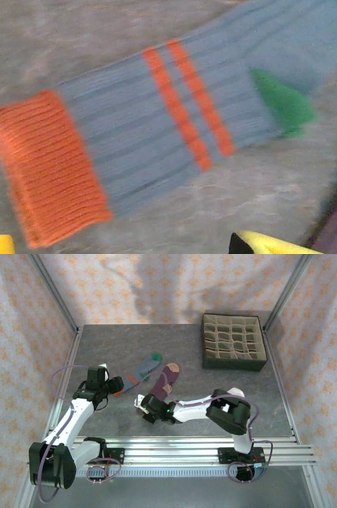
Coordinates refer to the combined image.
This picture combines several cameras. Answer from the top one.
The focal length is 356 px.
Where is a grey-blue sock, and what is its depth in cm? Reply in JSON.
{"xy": [193, 114], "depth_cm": 21.7}
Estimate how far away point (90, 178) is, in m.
0.191
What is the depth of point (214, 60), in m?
0.230
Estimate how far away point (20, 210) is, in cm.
18.2
